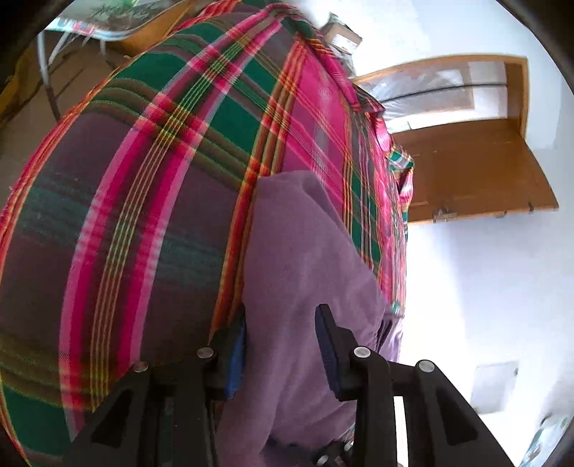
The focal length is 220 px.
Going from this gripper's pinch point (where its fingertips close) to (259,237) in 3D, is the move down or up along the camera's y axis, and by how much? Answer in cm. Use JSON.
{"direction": "up", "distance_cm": 4.4}

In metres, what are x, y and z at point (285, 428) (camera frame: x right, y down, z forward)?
(0.000, 0.126, 0.122)

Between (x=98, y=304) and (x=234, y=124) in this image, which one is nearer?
(x=98, y=304)

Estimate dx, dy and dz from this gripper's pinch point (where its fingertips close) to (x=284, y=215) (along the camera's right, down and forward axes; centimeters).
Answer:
(0.0, -5.8, 0.6)

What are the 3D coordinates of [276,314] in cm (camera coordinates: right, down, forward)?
(-0.5, 3.4, 11.8)

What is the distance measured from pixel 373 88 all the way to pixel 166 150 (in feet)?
6.321

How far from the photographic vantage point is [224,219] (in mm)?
123

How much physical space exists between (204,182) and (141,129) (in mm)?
48

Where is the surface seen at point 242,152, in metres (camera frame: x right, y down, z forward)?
(-0.028, -0.068, 0.136)

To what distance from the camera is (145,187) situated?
86mm

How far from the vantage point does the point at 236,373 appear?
79 mm

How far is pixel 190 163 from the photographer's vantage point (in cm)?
10.5

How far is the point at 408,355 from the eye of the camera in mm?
1328

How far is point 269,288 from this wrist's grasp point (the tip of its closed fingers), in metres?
0.019

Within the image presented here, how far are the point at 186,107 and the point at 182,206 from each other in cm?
6.3

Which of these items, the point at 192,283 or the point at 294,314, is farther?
the point at 294,314

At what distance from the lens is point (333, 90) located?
11.91 inches

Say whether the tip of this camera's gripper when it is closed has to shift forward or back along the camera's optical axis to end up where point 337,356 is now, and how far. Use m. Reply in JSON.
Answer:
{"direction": "back", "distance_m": 0.052}

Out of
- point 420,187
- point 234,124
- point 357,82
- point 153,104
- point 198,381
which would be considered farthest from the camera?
point 420,187

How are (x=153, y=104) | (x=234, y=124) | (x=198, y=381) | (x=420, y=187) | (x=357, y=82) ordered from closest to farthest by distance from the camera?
(x=198, y=381) < (x=153, y=104) < (x=234, y=124) < (x=357, y=82) < (x=420, y=187)

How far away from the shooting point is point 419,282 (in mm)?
1422

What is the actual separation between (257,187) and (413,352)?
1.704 metres

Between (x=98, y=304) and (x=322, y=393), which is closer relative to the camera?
(x=98, y=304)

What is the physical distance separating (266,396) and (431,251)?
172.7cm

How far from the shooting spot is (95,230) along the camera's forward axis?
0.067 metres

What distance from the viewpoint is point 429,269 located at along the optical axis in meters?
1.396
